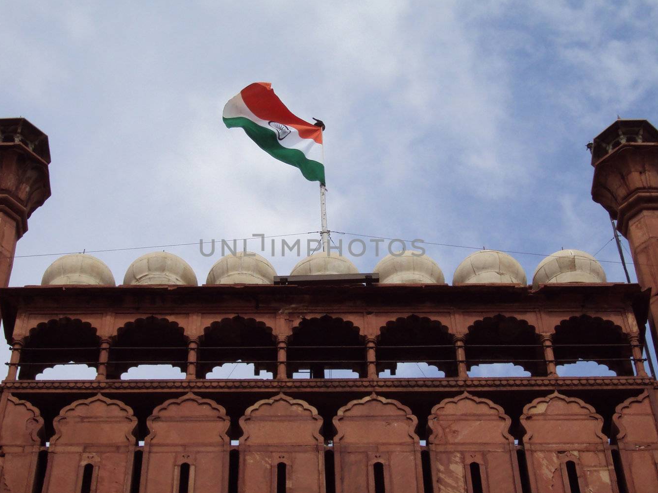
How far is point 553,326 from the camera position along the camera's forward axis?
17972 millimetres

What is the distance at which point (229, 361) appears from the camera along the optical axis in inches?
741

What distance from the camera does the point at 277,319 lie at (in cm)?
1795

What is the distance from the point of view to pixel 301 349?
62.5 ft

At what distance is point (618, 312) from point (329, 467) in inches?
191

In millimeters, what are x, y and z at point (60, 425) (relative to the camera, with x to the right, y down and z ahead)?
(-3567, 2378, 16577)

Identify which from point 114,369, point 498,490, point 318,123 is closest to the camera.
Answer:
point 498,490

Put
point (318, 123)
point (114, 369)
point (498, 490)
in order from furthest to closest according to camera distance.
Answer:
point (318, 123) → point (114, 369) → point (498, 490)

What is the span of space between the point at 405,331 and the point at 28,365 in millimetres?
5607

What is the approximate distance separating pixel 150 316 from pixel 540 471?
5.91 meters

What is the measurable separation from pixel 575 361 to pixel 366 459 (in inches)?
172

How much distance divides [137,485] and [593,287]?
276 inches

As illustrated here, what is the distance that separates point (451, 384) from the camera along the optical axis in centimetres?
1714

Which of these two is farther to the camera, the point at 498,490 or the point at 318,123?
the point at 318,123

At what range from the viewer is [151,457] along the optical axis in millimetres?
16236

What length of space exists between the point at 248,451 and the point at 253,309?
2476 mm

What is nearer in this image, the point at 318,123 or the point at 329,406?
the point at 329,406

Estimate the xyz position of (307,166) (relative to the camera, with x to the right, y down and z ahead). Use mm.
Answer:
(-383, -1461, 22792)

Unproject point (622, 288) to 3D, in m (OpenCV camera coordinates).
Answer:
(4.23, 0.61, 18.11)

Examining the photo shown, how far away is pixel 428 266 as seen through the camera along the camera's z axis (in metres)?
19.3

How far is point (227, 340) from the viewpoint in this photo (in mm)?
18794

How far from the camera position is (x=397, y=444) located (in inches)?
647

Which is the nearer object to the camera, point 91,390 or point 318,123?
point 91,390
